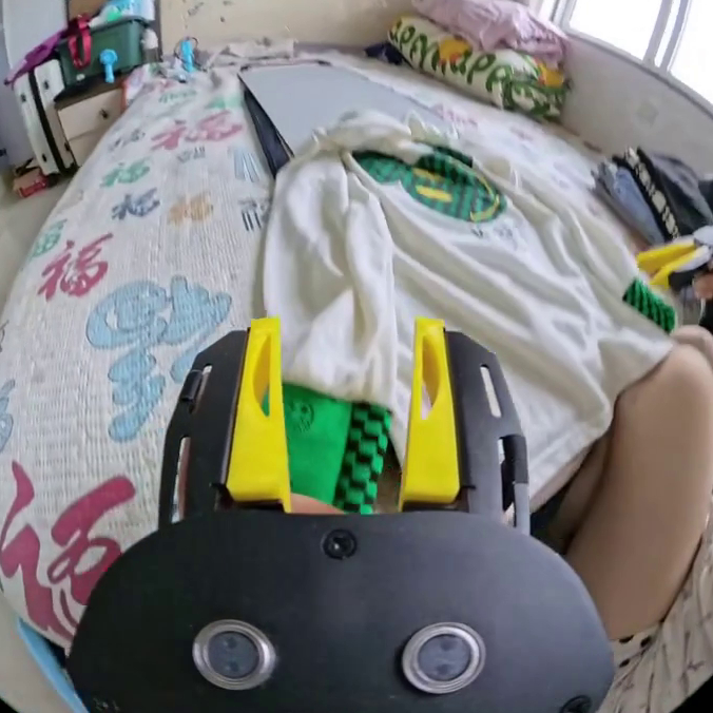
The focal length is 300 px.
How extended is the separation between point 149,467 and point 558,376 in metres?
0.56

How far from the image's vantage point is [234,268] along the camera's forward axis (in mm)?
472

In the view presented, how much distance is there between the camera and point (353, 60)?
1.77m

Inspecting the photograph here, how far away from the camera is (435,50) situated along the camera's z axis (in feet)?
5.07

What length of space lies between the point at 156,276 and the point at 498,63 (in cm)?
243.4

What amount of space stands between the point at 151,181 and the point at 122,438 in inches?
26.60

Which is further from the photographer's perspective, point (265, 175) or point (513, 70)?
point (513, 70)

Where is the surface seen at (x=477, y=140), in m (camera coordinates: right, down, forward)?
(0.508, -0.861, 0.950)

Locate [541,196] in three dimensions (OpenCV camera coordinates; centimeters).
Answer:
(51.5, -41.7, 64.4)

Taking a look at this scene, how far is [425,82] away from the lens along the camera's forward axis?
156.0 cm

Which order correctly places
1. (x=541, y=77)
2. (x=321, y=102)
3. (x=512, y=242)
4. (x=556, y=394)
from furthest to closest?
1. (x=541, y=77)
2. (x=321, y=102)
3. (x=512, y=242)
4. (x=556, y=394)

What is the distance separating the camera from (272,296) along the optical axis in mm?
430

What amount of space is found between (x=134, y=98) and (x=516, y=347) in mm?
2571

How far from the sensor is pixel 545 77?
134.6cm

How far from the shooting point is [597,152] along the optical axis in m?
1.54

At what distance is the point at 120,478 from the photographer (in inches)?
10.74

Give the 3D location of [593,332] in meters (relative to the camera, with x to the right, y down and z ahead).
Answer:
(0.428, -0.027, 0.439)

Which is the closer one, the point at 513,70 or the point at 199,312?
the point at 199,312

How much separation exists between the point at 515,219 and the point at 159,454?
0.81 m

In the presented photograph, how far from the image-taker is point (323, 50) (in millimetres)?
1940

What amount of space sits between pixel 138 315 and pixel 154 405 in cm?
16.2

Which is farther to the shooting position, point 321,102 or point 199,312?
point 321,102

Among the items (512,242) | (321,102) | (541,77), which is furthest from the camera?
(541,77)
